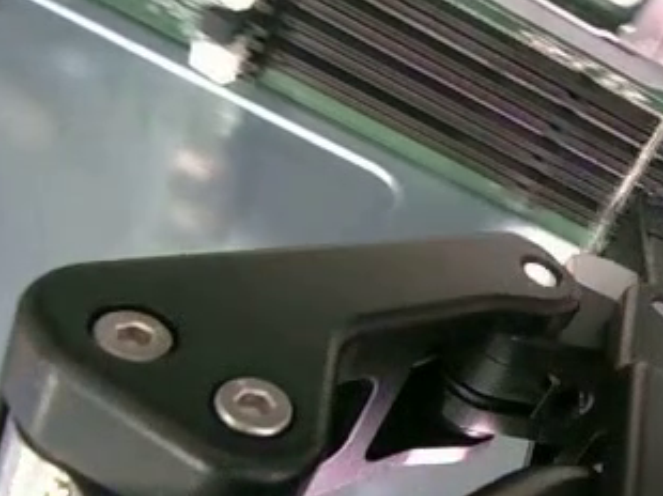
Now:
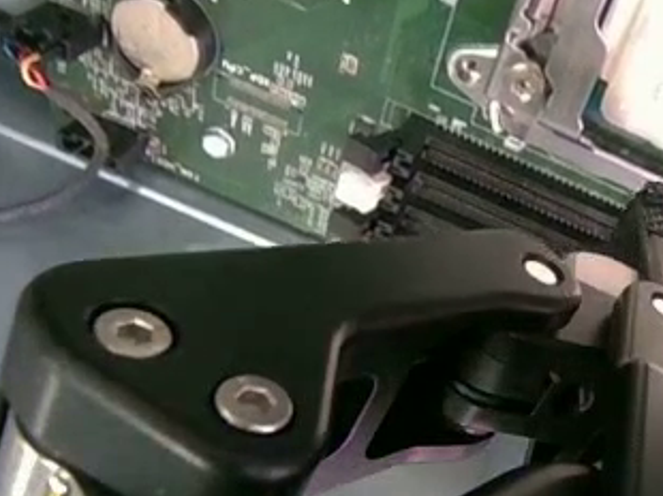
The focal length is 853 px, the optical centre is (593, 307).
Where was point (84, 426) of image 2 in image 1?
on the gripper
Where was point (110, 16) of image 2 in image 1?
out of view
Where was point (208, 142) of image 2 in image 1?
out of view
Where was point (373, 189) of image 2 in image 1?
out of view
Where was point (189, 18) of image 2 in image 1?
out of view
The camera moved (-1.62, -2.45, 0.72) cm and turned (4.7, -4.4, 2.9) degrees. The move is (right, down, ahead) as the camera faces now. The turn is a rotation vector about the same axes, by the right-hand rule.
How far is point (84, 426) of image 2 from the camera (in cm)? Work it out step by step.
Match in image 1: it moves with the camera, so can't triangulate
Depth ≈ 6.8 cm
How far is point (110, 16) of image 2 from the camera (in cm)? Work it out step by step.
Match in image 1: out of view, so can't triangulate
Depth ≈ 18.9 cm
